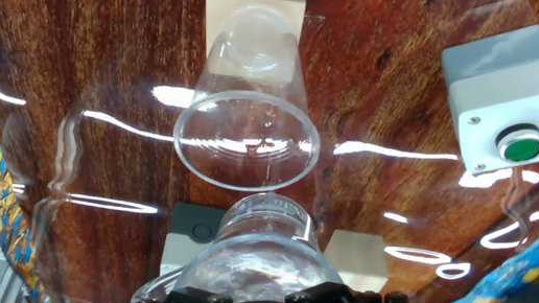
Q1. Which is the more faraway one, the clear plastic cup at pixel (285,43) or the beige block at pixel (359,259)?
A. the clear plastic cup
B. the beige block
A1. B.

